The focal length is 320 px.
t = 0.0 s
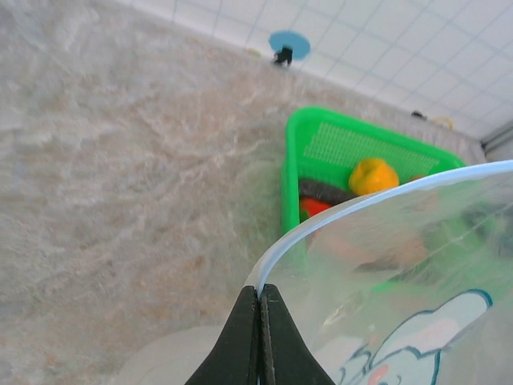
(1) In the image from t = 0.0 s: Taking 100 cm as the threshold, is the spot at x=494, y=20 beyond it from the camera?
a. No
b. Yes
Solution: a
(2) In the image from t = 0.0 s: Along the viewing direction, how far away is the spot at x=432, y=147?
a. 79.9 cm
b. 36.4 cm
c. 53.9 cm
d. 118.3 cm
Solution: c
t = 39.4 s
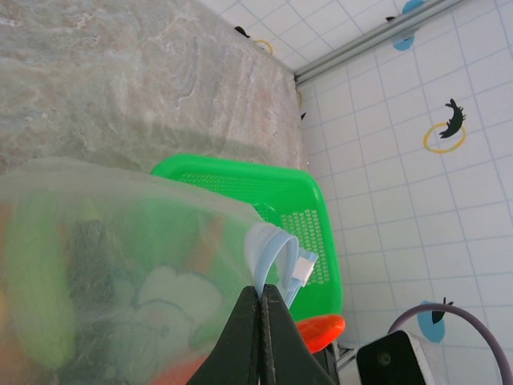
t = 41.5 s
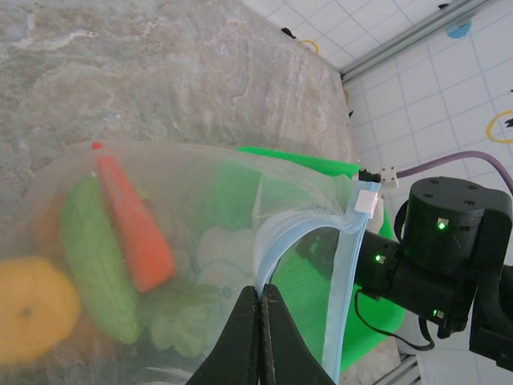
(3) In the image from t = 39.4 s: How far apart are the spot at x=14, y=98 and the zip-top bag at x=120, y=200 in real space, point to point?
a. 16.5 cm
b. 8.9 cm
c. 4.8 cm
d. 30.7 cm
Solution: a
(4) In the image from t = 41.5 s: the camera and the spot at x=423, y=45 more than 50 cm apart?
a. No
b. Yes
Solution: b
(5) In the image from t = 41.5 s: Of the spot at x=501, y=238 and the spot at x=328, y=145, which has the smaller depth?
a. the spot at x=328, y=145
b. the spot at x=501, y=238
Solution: b
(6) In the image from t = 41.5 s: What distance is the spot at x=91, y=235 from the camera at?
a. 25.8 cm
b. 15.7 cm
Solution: a
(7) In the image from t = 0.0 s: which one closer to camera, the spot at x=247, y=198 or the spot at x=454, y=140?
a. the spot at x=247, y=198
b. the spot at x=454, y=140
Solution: a
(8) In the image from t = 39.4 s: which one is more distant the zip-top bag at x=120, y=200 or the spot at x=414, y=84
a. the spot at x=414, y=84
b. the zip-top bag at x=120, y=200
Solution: a
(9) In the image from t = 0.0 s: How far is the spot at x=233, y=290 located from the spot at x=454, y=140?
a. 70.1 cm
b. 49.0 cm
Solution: a
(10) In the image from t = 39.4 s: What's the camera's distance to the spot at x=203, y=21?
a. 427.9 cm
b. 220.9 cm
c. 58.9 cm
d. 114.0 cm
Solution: c
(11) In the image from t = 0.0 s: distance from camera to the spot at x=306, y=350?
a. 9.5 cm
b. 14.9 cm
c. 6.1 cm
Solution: c
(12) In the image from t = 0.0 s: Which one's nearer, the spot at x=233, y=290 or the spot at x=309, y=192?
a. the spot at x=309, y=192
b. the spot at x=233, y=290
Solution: b
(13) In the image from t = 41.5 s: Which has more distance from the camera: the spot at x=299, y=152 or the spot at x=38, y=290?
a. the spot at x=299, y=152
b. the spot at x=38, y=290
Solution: a
